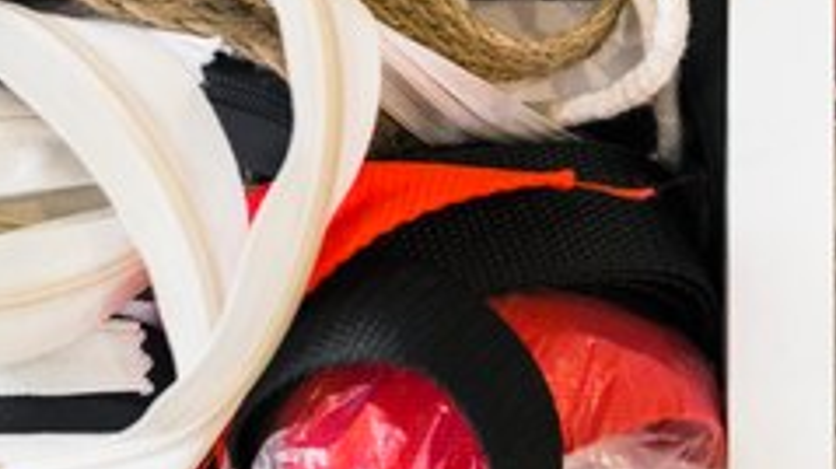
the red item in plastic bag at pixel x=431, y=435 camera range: 0.696 meters
